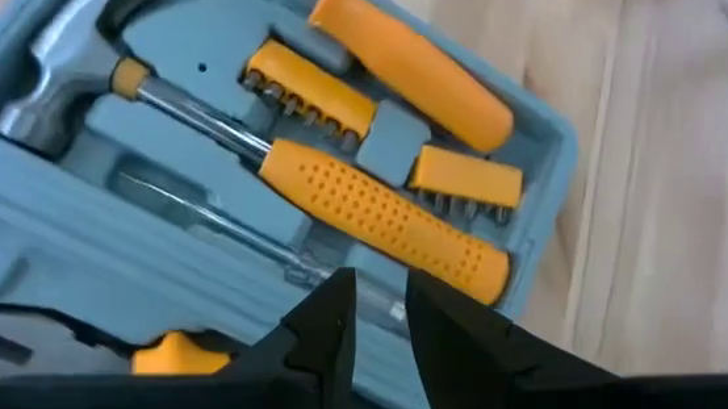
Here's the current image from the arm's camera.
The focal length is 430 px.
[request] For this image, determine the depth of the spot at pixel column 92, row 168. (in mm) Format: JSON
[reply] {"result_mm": 139}
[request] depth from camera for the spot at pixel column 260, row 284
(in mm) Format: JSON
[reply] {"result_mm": 143}
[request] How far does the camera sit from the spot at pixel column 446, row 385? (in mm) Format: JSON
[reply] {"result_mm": 77}
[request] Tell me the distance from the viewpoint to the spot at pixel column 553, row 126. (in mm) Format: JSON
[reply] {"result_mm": 184}
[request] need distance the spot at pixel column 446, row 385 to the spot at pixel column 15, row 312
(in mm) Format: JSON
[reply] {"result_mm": 131}
